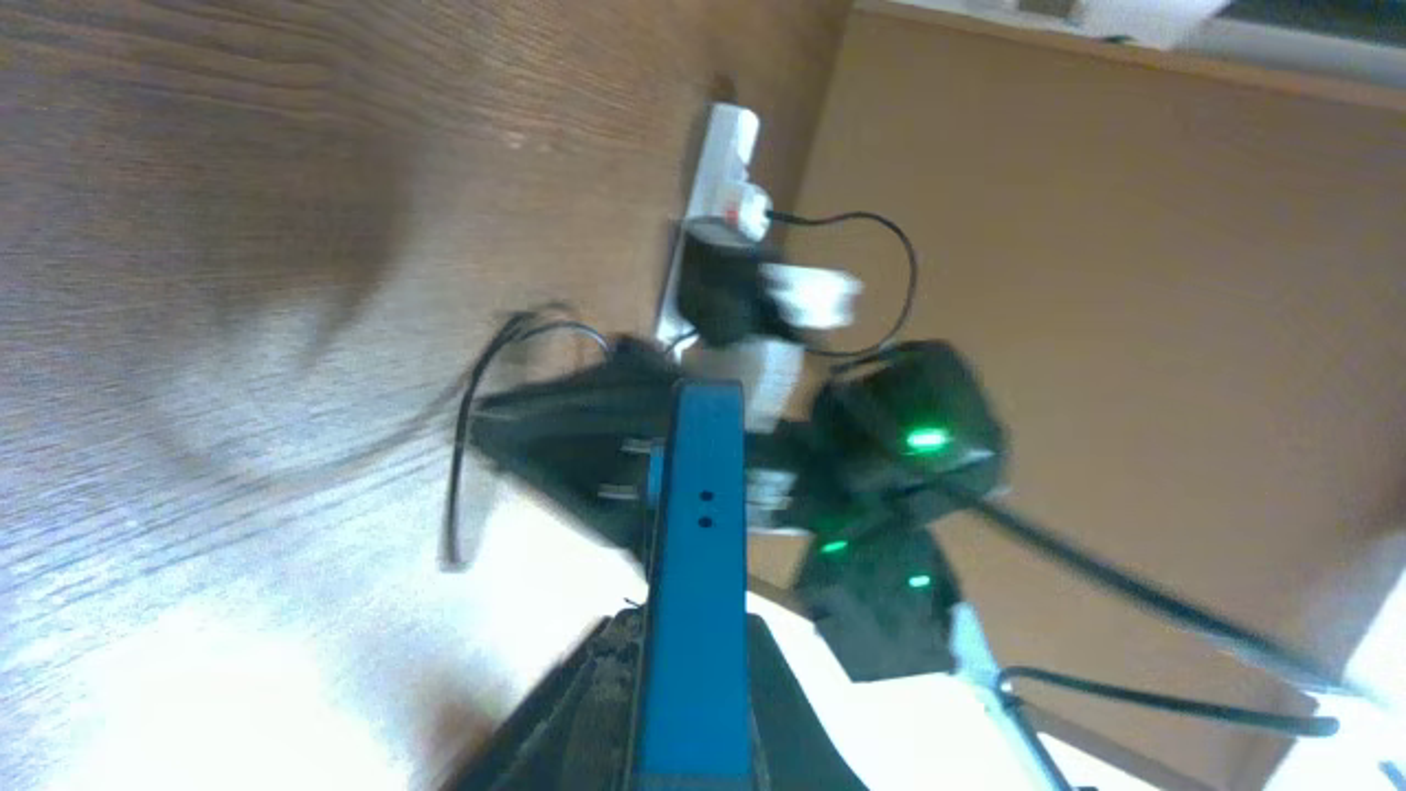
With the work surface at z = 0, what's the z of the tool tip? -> 20.1 centimeters
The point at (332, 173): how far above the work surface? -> 0.0 centimeters
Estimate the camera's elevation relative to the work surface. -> 21.5 centimeters
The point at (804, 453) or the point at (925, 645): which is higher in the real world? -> the point at (925, 645)
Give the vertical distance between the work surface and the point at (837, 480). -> 20.1 centimeters
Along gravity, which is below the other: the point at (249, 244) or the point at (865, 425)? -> the point at (249, 244)
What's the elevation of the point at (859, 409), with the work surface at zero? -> 20.1 centimeters
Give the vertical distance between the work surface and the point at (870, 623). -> 23.6 centimeters
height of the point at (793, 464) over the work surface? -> 18.1 centimeters
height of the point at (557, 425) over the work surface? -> 10.2 centimeters
